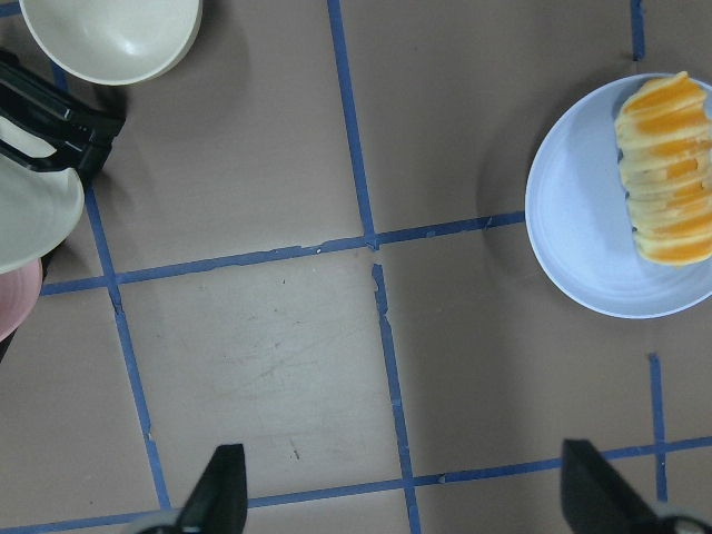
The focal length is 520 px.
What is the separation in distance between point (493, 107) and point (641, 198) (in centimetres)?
14.0

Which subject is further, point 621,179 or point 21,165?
point 621,179

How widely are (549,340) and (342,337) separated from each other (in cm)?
19.0

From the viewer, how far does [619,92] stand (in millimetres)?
413

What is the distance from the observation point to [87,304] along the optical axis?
476 mm

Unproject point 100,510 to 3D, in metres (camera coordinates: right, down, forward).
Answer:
(-0.258, 0.241, 0.514)

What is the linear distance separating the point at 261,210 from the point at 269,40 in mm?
142

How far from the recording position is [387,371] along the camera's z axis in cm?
48.2

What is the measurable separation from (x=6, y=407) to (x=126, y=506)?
0.15m

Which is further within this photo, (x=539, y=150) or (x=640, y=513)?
(x=539, y=150)

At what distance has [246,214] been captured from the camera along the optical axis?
1.502ft

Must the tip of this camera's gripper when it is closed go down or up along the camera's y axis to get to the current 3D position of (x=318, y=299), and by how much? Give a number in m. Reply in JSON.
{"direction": "up", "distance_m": 0.029}

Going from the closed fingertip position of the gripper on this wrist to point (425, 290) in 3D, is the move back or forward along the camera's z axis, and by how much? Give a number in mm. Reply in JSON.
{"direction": "forward", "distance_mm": 307}

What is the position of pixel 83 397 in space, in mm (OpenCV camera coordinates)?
(-263, 123, 493)

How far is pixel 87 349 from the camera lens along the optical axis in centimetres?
48.4

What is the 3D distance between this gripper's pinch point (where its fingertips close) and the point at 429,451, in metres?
0.36

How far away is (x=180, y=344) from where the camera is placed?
0.48m

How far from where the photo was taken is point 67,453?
0.50 m

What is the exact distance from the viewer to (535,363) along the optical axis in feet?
1.57

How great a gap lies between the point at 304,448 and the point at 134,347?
187 mm

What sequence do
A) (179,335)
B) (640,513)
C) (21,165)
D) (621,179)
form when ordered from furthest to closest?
(179,335)
(621,179)
(21,165)
(640,513)

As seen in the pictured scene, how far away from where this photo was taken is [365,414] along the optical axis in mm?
490

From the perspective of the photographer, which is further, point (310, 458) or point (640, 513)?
point (310, 458)

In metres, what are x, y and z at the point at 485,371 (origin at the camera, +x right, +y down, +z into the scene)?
(0.118, 0.095, 0.480)

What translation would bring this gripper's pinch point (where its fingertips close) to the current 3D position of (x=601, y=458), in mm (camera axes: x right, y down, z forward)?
(49, -9, -30)

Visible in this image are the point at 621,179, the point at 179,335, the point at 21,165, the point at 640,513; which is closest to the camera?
the point at 640,513

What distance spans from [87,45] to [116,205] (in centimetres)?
13.1
